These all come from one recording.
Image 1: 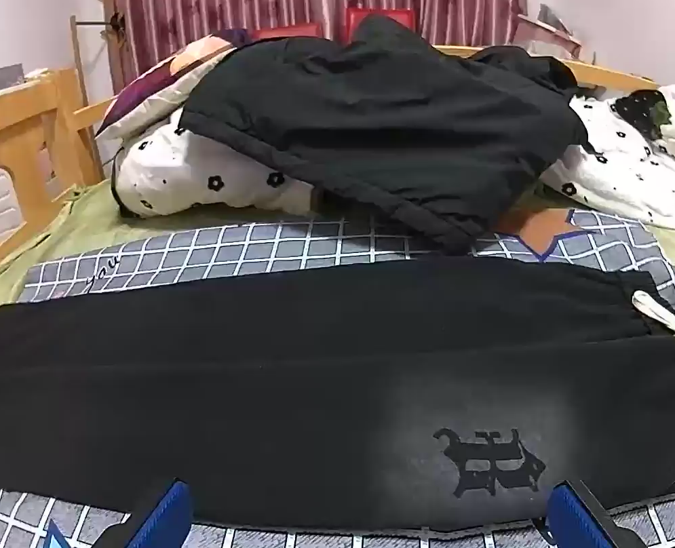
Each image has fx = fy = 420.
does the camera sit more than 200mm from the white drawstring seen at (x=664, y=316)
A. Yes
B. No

A

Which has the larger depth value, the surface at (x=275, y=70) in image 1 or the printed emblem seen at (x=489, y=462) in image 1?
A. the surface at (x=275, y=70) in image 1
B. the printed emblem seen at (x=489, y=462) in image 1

A

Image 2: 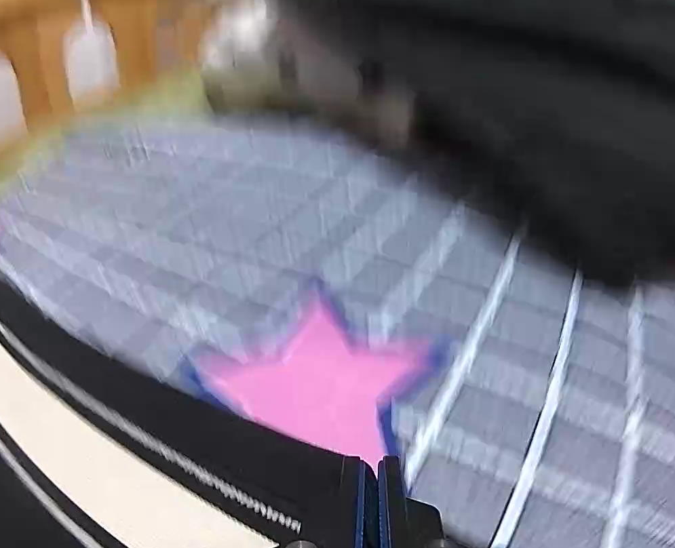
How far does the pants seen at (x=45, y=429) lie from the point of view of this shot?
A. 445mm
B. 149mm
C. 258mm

B

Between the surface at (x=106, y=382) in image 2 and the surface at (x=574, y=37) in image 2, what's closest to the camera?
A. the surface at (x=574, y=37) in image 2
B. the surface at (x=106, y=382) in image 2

B

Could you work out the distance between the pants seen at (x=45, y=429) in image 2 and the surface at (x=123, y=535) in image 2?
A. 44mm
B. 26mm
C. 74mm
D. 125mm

C

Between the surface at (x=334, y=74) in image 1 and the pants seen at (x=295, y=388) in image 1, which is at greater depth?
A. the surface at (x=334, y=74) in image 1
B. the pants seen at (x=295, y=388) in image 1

A

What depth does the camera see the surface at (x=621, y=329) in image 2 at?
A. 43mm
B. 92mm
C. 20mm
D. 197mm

D

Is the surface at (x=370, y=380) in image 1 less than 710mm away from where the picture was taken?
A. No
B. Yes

B

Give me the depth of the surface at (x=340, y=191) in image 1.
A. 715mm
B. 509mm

B

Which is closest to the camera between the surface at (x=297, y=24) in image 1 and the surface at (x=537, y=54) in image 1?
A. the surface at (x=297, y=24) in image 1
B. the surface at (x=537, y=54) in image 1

B

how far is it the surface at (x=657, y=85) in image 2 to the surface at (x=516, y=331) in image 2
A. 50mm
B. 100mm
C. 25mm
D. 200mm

D

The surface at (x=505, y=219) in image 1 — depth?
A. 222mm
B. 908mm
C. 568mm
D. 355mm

C

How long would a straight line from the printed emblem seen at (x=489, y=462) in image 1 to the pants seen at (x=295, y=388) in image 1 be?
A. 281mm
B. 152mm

B

